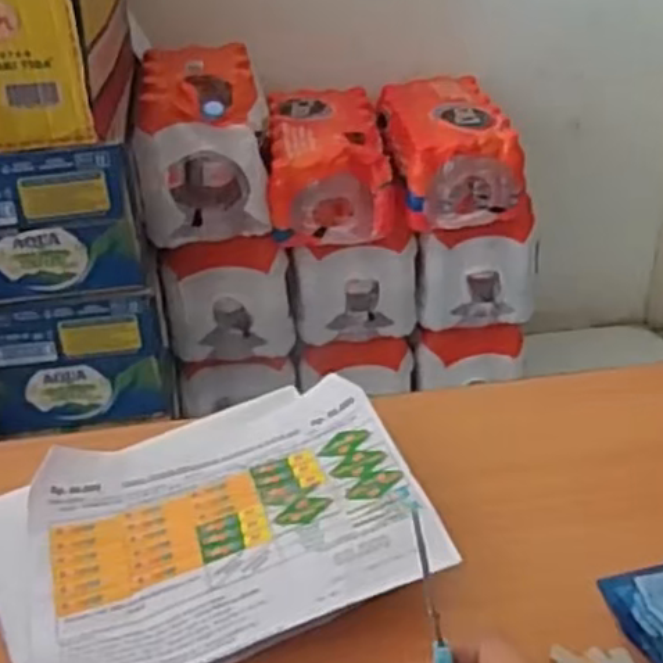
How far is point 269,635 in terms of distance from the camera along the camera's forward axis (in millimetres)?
447

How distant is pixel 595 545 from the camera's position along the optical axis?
506 mm

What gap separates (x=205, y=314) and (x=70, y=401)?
250 mm

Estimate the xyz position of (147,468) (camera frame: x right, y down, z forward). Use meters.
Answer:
(-0.113, 0.082, 0.549)

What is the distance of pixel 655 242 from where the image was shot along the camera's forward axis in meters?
1.753

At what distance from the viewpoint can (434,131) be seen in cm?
134.9

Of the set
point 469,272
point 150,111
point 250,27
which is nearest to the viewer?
point 150,111

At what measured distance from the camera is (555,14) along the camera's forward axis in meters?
1.624

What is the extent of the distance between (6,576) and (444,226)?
3.299 ft

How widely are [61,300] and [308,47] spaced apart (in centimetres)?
74.6

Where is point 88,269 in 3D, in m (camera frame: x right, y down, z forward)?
(-0.340, -0.089, 1.228)

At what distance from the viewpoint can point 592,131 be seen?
5.494ft

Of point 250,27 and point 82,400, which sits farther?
point 250,27

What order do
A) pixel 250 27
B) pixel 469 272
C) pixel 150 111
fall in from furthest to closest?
pixel 250 27
pixel 469 272
pixel 150 111

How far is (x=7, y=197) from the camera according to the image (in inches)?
45.26

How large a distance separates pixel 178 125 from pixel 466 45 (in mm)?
707

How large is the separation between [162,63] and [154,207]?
24.7 cm

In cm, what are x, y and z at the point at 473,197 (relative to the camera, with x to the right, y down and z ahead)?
(22.0, -21.1, 136.0)

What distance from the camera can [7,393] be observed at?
131.0 cm

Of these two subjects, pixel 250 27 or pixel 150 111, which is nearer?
pixel 150 111

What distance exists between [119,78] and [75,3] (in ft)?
0.870

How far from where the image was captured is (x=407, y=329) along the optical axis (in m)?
1.496
